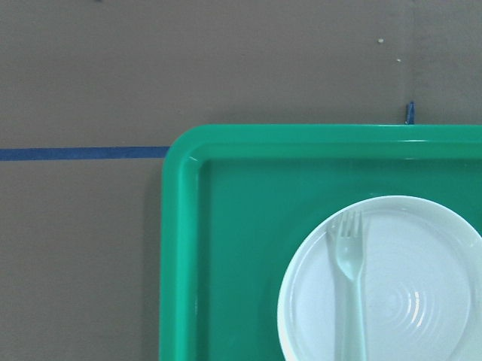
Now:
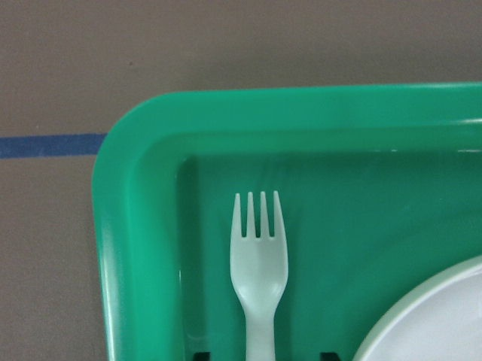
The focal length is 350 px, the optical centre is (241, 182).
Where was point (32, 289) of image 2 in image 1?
[108, 236]
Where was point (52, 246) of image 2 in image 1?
[124, 210]
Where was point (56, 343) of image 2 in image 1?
[119, 271]
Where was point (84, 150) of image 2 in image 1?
[148, 155]
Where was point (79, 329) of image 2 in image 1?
[135, 262]
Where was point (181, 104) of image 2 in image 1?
[211, 131]
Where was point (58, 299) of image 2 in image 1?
[124, 243]
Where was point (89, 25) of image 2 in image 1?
[157, 90]
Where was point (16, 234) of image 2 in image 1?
[103, 202]
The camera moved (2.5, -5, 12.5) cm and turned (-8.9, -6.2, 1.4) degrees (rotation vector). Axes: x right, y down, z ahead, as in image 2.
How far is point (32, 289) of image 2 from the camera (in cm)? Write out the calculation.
Same point in image 1: (108, 236)
Lens distortion: small
Corrected for the turn = (108, 236) rotated by (8.9, 6.2, -1.4) degrees = (152, 183)
Shift in x = 152 − 32 = 120 px
Pixels from centre = 152 − 241 = -89 px
Depth = (focal length × move right − pixels from centre × move ahead) / shift = (350 × 2.5 − (-89) × 12.5) / 120 = (875 − (-1112.5)) / 120 = 1987.5 / 120 = 16.6 cm
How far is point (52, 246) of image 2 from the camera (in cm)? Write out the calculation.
Same point in image 1: (124, 210)
Lens distortion: small
Corrected for the turn = (124, 210) rotated by (8.9, 6.2, -1.4) degrees = (165, 158)
Shift in x = 165 − 52 = 113 px
Pixels from centre = 165 − 241 = -76 px
Depth = (focal length × move right − pixels from centre × move ahead) / shift = (350 × 2.5 − (-76) × 12.5) / 113 = (875 − (-950)) / 113 = 1825 / 113 = 16.2 cm
